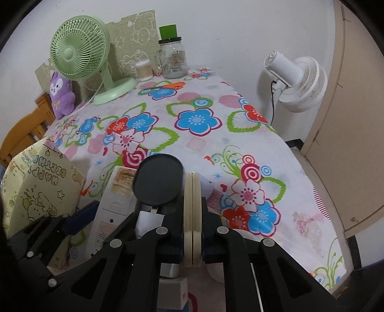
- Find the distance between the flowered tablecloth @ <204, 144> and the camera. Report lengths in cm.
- approx. 21.3 cm
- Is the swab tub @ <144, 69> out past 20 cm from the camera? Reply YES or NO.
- YES
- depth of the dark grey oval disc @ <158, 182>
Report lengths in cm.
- approx. 16.0 cm
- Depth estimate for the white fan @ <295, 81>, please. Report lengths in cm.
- approx. 41.0 cm
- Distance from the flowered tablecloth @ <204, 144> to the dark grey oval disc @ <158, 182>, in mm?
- approx. 91 mm
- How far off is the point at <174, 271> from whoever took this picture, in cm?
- approx. 9.7 cm
